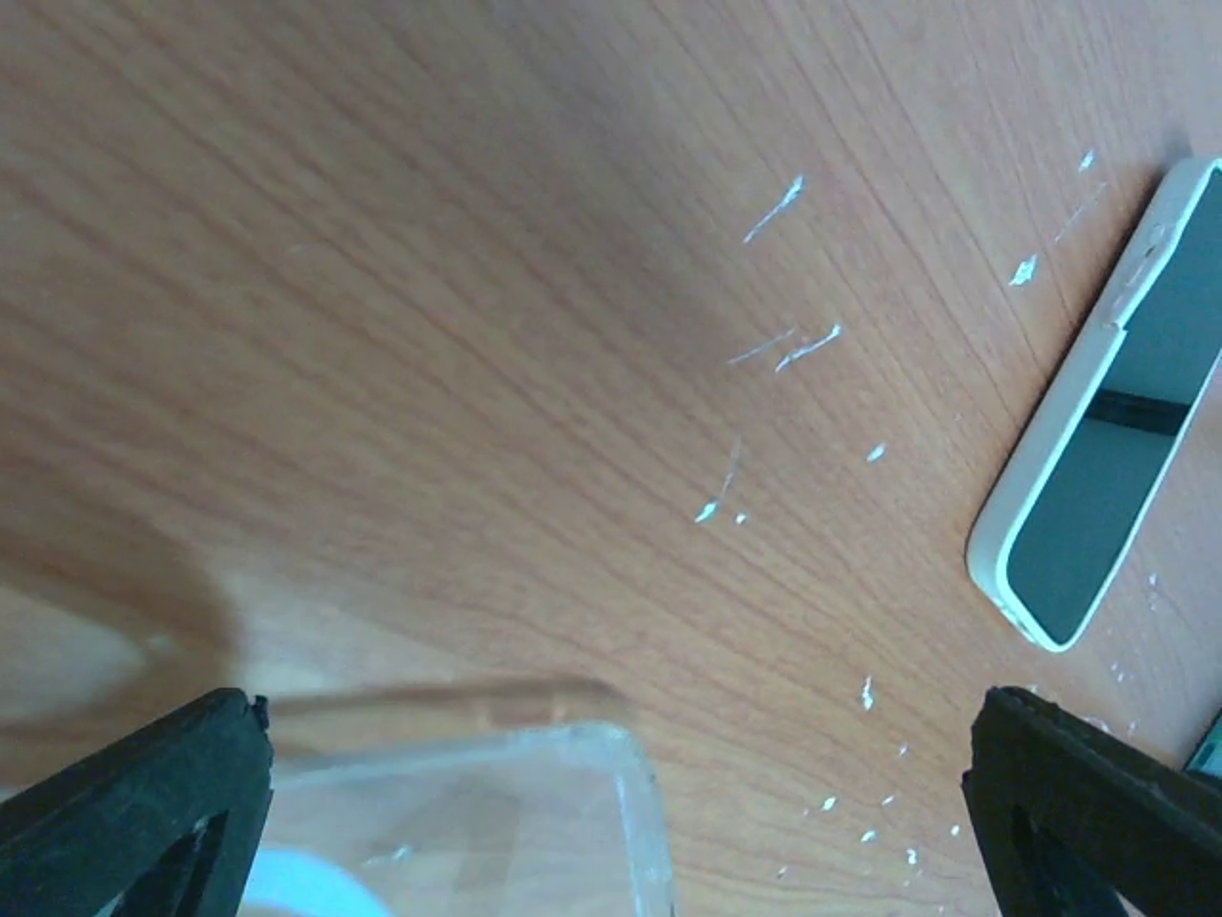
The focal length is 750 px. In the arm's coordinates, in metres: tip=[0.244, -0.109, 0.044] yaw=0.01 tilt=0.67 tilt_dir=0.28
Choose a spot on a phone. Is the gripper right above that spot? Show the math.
Phone: pixel (1054, 530)
Where the gripper would land: (479, 624)
Offset right in the image ~ 0.177 m
Offset up in the image ~ -0.019 m, after correcting for the viewing angle (in raw pixels, the point is above the landing spot)
Image right, in the arm's axes = (cos(yaw), sin(yaw)) = (cos(0.01), sin(0.01)) = (1.000, 0.010)
Image up, in the arm's axes = (-sin(yaw), cos(yaw)) = (-0.010, 1.000)
Move = offset right * image right + offset up * image up = 0.177 * (1.000, 0.010) + (-0.019) * (-0.010, 1.000) = (0.177, -0.017) m
Goal = tip + move = (0.244, -0.109) + (0.177, -0.017) = (0.421, -0.126) m
Distance to move = sqrt(0.177**2 + (-0.017)**2) = 0.178 m
Lined up (within 0.02 m)? 0.178 >= 0.02, so no
